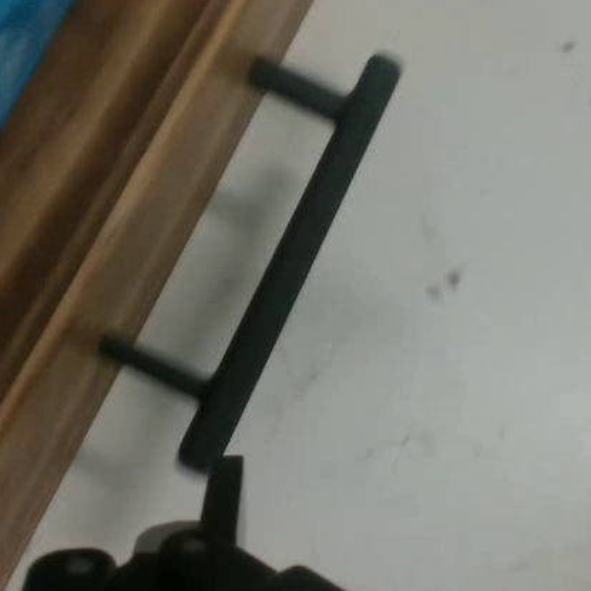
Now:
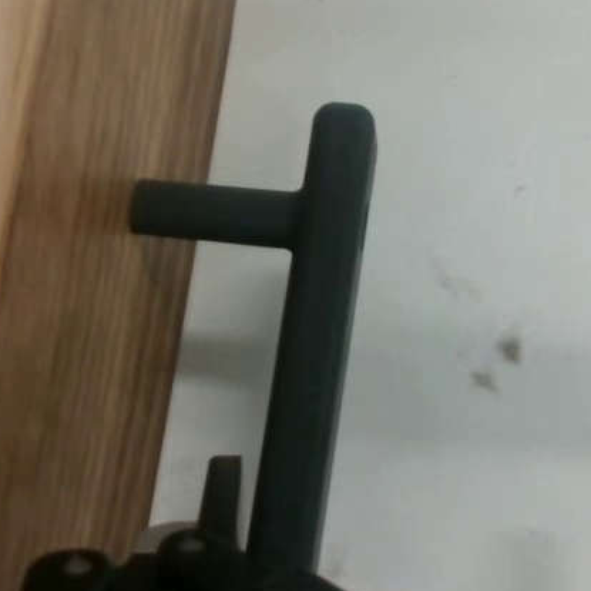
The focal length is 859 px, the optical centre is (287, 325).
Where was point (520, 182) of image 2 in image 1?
[483, 189]
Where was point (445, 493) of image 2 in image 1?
[391, 349]
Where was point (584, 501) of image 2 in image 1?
[472, 377]
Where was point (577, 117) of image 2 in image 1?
[524, 165]
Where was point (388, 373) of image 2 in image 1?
[376, 271]
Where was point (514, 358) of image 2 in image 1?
[453, 285]
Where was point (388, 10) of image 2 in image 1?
[432, 65]
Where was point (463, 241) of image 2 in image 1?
[441, 210]
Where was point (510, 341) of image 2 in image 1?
[454, 275]
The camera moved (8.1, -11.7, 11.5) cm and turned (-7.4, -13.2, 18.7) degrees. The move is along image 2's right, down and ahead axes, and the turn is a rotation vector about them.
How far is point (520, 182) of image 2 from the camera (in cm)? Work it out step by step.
Same point in image 1: (483, 189)
Lens distortion: small
With the camera's turn undone = (483, 189) rotated by (7.4, 13.2, -18.7) degrees = (633, -39)
Shift in y = -39 − 182 = -221 px
Pixels from centre = -39 − 325 = -364 px
Depth = (focal length × move down − pixels from centre × move ahead) / shift = (859 × (-11.7) − (-364) × 11.5) / (-221) = (-10050.3 − (-4186)) / (-221) = -5864.3 / (-221) = 26.5 cm
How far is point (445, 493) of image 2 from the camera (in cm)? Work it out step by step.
Same point in image 1: (391, 349)
Lens distortion: small
With the camera's turn undone = (391, 349) rotated by (7.4, 13.2, -18.7) degrees = (583, 167)
Shift in y = 167 − 493 = -326 px
Pixels from centre = 167 − 325 = -158 px
Depth = (focal length × move down − pixels from centre × move ahead) / shift = (859 × (-11.7) − (-158) × 11.5) / (-326) = (-10050.3 − (-1817)) / (-326) = -8233.3 / (-326) = 25.3 cm
